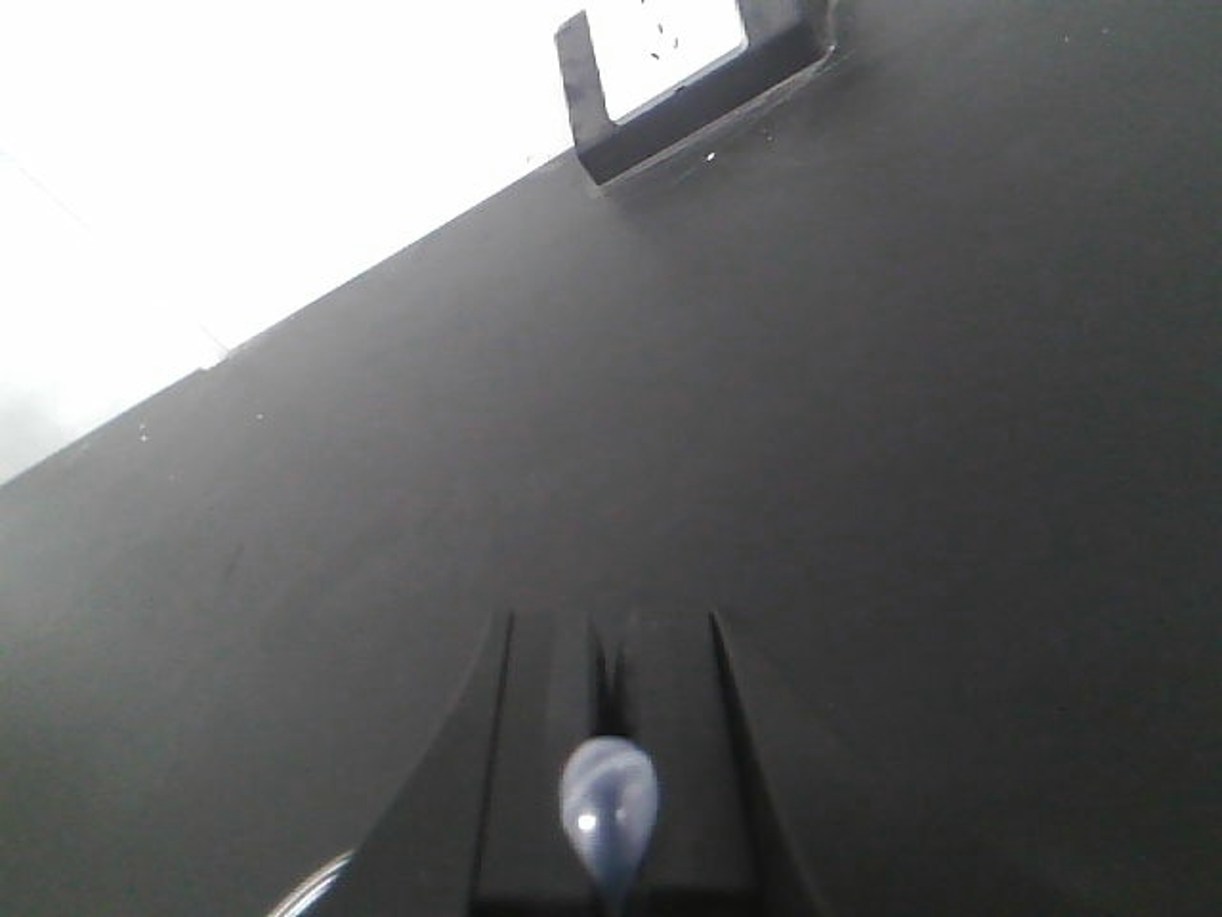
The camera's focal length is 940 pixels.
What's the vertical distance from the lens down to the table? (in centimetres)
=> 18.2 cm
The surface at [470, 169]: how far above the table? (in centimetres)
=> 2.2 cm
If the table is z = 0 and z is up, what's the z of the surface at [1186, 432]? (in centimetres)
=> 0.0 cm
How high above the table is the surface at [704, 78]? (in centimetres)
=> 2.3 cm
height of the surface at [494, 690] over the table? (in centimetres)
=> 12.2 cm
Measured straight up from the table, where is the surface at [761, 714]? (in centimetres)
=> 11.0 cm
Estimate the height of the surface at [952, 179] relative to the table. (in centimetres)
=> 0.0 cm
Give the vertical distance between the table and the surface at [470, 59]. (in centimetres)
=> 7.9 cm
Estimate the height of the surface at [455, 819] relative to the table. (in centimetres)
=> 12.9 cm
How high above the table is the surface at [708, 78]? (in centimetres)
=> 2.2 cm
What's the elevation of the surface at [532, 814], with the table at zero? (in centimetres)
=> 12.5 cm
